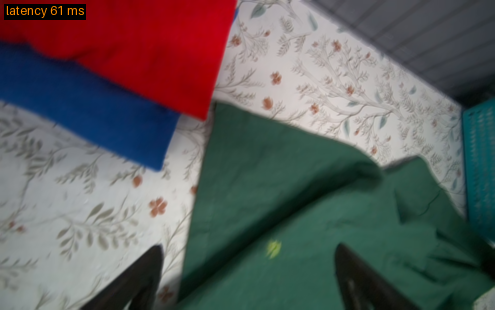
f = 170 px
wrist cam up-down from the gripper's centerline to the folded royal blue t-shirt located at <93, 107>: 2.3 in up.
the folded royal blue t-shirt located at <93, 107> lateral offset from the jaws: 4.5 in left.
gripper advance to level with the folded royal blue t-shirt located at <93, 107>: 2.8 in.
